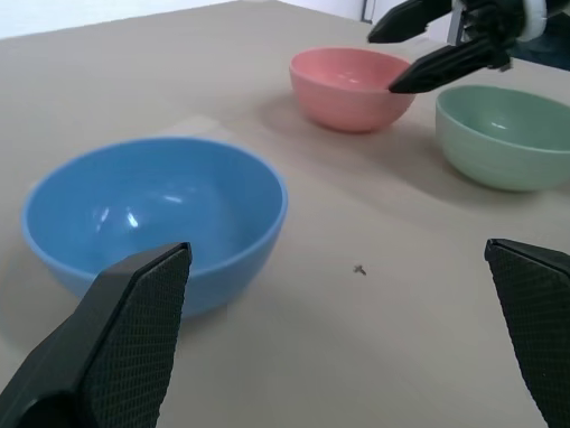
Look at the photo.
Prompt: Does the spot at (457,117) appear deeper in the image than the spot at (449,66)? (Y/N)
Response: Y

Prompt: Estimate the distance from the camera to the green bowl.
Response: Somewhere near 39.0cm.

Prompt: Find the distance between the spot at (459,196) and the camera.
Response: The spot at (459,196) sits about 33.0cm away.

